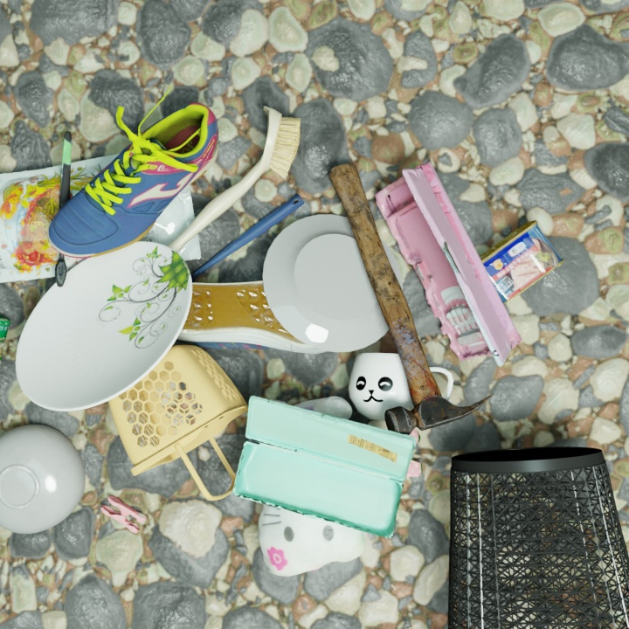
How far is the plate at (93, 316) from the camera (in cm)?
90.5
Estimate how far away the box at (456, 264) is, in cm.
90.1
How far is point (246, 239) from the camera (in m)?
0.979
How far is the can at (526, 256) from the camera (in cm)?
94.9
